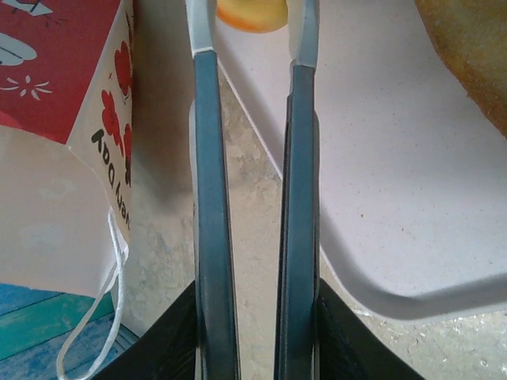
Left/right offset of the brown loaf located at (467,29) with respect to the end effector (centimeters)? 6.1 right
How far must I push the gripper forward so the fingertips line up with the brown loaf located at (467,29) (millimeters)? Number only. 33
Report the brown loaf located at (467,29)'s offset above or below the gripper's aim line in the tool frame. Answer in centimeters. 7.3 up
